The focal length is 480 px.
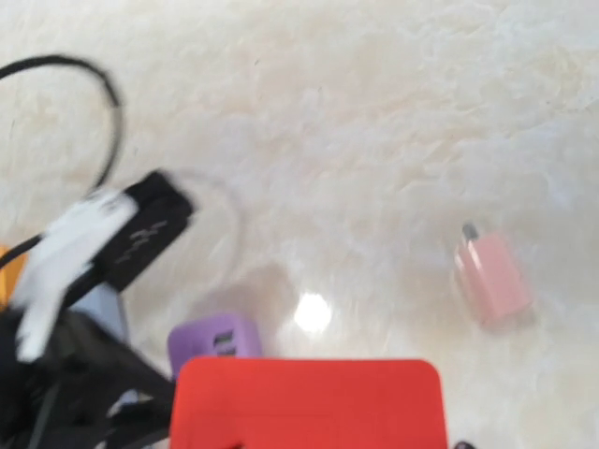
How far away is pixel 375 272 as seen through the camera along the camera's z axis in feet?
0.957

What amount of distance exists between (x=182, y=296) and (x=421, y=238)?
0.162 m

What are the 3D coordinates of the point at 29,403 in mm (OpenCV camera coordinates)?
(-106, 71, 169)

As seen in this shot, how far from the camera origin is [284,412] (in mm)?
73

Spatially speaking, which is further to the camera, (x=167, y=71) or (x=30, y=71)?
(x=30, y=71)

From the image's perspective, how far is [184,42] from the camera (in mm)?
395

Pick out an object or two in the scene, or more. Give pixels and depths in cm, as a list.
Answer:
- pink plug (492,281): 23.8 cm
- red plug (303,402): 7.4 cm

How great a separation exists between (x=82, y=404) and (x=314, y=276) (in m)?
0.168

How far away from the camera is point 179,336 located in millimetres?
277

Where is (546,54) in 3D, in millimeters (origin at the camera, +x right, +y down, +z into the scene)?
(182, -123, 311)

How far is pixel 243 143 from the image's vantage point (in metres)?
0.345

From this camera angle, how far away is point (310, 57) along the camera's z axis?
357 mm

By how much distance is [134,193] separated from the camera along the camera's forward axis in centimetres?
19.2

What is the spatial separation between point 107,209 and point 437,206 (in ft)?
0.651

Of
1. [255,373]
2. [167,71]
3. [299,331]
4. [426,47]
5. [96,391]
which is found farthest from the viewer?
[167,71]

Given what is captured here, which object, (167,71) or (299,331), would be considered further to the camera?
(167,71)

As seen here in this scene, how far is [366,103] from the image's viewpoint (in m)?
0.332

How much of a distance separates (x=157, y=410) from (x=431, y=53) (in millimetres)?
300
